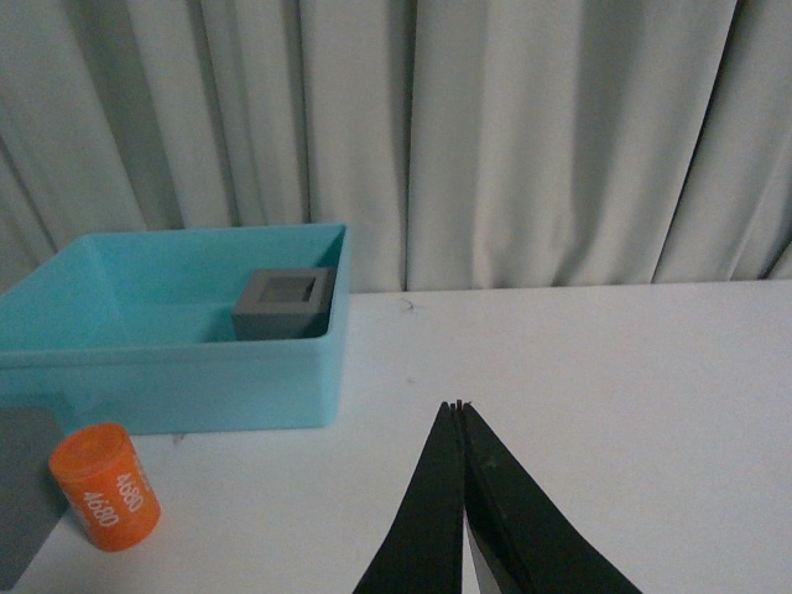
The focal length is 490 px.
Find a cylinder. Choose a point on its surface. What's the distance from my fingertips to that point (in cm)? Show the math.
Where the fingertips would meet: at (435, 413), depth ~ 10.0 cm
Cylinder: at (107, 486), depth ~ 31.6 cm
Forward = object depth - fingertip depth = 31.6 - 10.0 = 21.6 cm
Right of the fingertips ~ -19.5 cm
Down from the fingertips ~ 9.7 cm
Distance = sqrt(forward**2 + right**2 + down**2) = sqrt(21.6**2 + (-19.5)**2 + 9.7**2) = 30.7 cm
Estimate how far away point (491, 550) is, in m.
0.073
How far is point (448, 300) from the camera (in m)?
0.627
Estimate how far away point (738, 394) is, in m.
0.473
